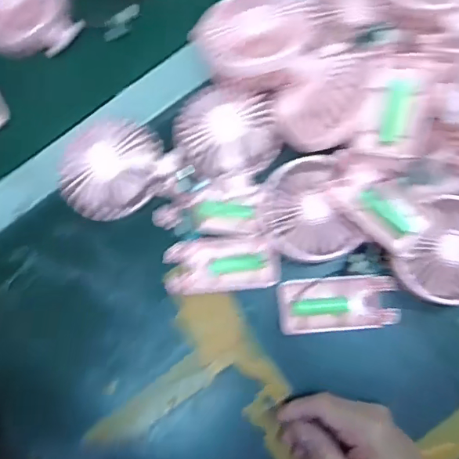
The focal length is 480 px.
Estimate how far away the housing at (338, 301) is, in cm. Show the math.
Endpoints: (279, 319), (400, 309)
Physical span ≈ 10.3 cm
Span in the image = √((400 − 279)² + (319 − 309)²) = 121 px
Depth = focal length × physical span ÷ span in the image = 480 × 10.3 ÷ 121 = 40.9 cm
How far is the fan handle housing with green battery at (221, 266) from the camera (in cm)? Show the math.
Endpoints: (164, 279), (281, 270)
Physical span ≈ 10.4 cm
Span in the image = √((281 − 164)² + (279 − 270)²) = 117 px
Depth = focal length × physical span ÷ span in the image = 480 × 10.4 ÷ 117 = 42.7 cm
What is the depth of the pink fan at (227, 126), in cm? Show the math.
Endpoints: (173, 142), (282, 142)
Physical span ≈ 9.5 cm
Span in the image = 282 − 173 = 109 px
Depth = focal length × physical span ÷ span in the image = 480 × 9.5 ÷ 109 = 41.8 cm
